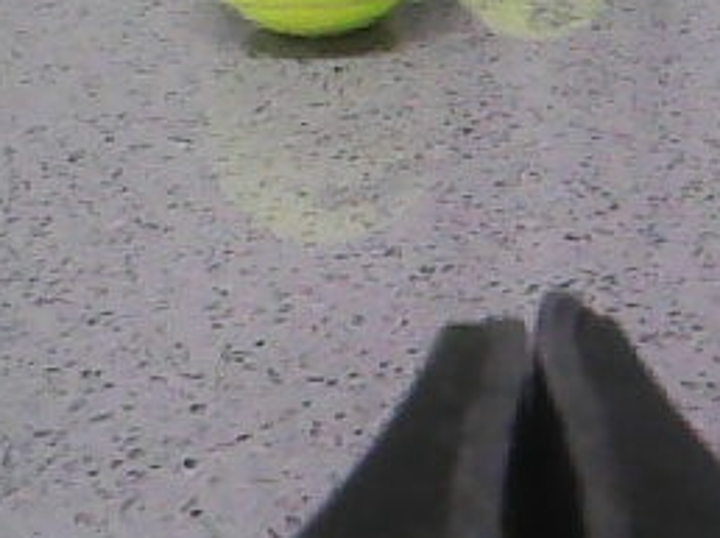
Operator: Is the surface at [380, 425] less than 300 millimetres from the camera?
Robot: Yes
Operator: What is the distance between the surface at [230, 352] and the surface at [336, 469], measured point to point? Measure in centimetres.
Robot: About 3.9 centimetres
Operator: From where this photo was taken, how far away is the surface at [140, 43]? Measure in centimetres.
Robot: About 37.8 centimetres
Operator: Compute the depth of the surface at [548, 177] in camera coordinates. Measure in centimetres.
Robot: About 30.4 centimetres
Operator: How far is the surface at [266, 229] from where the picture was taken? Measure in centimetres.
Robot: About 29.3 centimetres
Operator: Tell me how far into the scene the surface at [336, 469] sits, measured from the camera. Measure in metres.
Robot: About 0.228 metres
